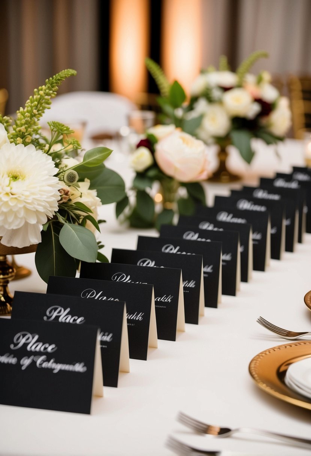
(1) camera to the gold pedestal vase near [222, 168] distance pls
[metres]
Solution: 1.420
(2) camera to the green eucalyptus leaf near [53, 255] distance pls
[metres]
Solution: 0.815
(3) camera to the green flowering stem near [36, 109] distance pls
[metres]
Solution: 0.810
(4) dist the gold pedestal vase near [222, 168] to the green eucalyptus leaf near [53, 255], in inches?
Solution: 25.8
